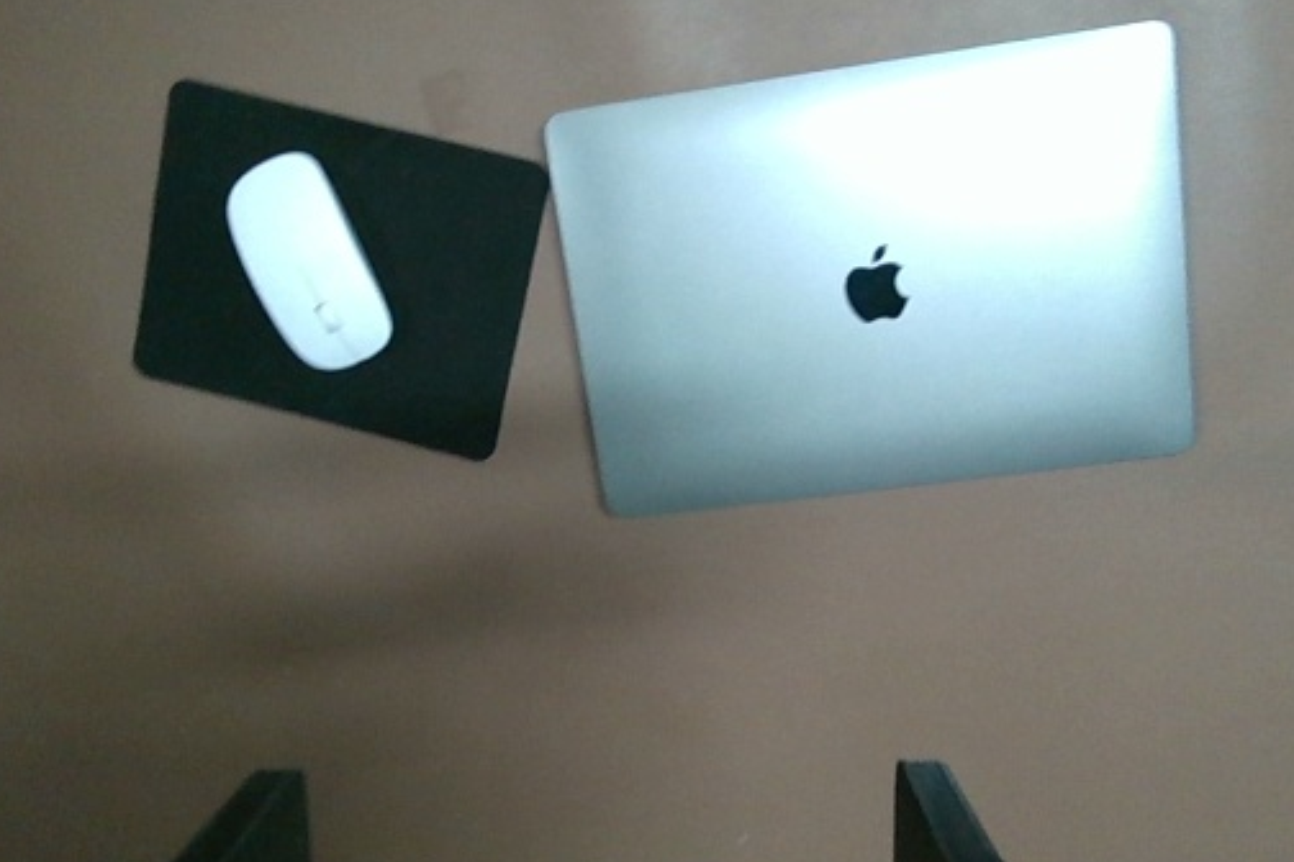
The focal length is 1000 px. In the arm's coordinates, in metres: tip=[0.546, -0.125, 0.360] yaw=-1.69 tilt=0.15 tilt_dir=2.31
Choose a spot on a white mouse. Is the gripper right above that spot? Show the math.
White mouse: pixel (299, 252)
Where the gripper would land: (719, 390)
Error right in the image ≈ -0.211 m
Error up in the image ≈ 0.076 m
Image right, in the arm's axes = (cos(yaw), sin(yaw)) = (cos(-1.69), sin(-1.69)) = (-0.119, -0.993)
Image up, in the arm's axes = (-sin(yaw), cos(yaw)) = (0.993, -0.119)
Move = error right × image right + error up × image up = -0.211 × (-0.119, -0.993) + 0.076 × (0.993, -0.119) = (0.101, 0.200) m
Target = tip + move = (0.546, -0.125) + (0.101, 0.200) = (0.647, 0.075) m
Length of the move = √(0.101² + 0.200²) = 0.224 m
Lined up (within 0.02 m)? 0.224 ≥ 0.02, so no
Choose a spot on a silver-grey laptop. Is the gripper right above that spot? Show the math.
Silver-grey laptop: pixel (881, 273)
Where the gripper would land: (719, 390)
Error right in the image ≈ 0.082 m
Error up in the image ≈ 0.059 m
Image right, in the arm's axes = (cos(yaw), sin(yaw)) = (cos(-1.69), sin(-1.69)) = (-0.119, -0.993)
Image up, in the arm's axes = (-sin(yaw), cos(yaw)) = (0.993, -0.119)
Move = error right × image right + error up × image up = 0.082 × (-0.119, -0.993) + 0.059 × (0.993, -0.119) = (0.049, -0.088) m
Target = tip + move = (0.546, -0.125) + (0.049, -0.088) = (0.595, -0.213) m
Length of the move = √(0.049² + (-0.088)²) = 0.101 m
Lined up (within 0.02 m)? 0.101 ≥ 0.02, so no
